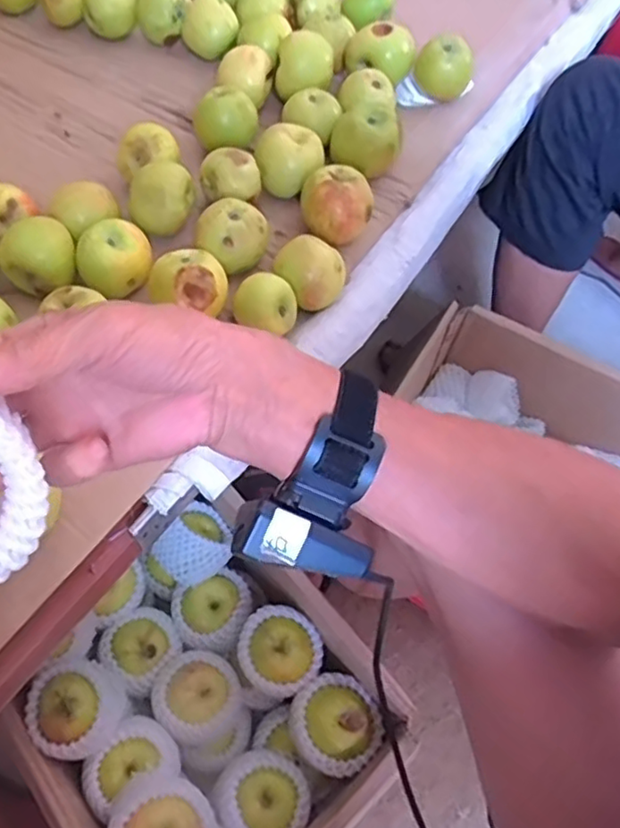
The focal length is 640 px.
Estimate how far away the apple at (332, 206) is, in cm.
54.9
